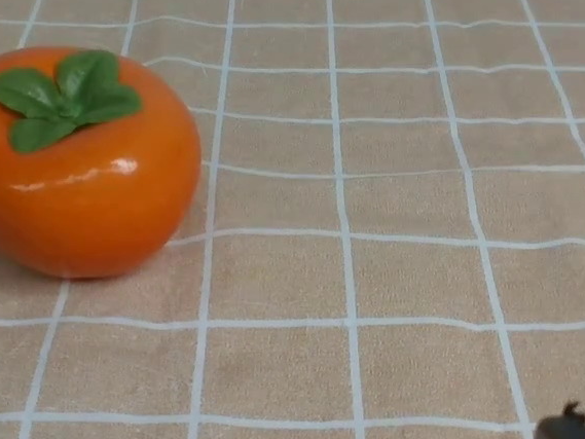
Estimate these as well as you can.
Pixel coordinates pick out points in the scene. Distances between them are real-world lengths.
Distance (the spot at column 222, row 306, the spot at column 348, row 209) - 6.9 cm.
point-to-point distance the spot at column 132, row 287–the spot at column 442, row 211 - 11.8 cm.
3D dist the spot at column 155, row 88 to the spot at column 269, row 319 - 8.5 cm.
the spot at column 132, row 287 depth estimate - 31.3 cm.
